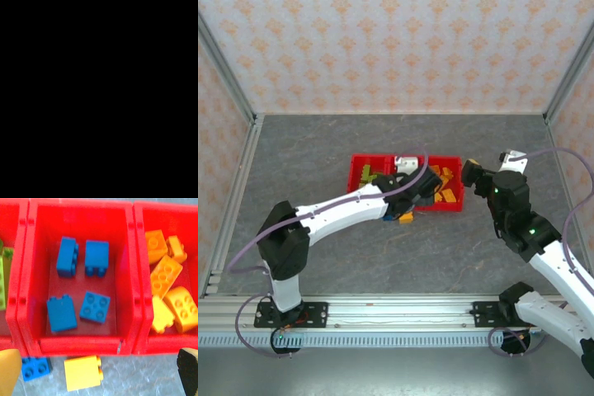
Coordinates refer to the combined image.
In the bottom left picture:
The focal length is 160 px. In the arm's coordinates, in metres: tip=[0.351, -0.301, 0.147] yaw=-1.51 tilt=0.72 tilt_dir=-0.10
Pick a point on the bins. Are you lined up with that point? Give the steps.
Bins: pixel (84, 345)
Where the gripper would land if lowered vertically: (87, 349)
Gap right in the picture ~ -0.003 m
Gap up in the picture ~ 0.004 m
Picture right, in the arm's axes = (cos(yaw), sin(yaw)) = (cos(-1.51), sin(-1.51)) = (0.061, -0.998)
Picture up, in the arm's axes = (-sin(yaw), cos(yaw)) = (0.998, 0.061)
Move = gap right * picture right + gap up * picture up = -0.003 * (0.061, -0.998) + 0.004 * (0.998, 0.061) = (0.004, 0.003) m
Goal = tip + move = (0.351, -0.301) + (0.004, 0.003) = (0.355, -0.298) m
Length of the move = sqrt(0.004**2 + 0.003**2) = 0.005 m
Lined up (within 0.02 m)? 0.005 < 0.02, so yes
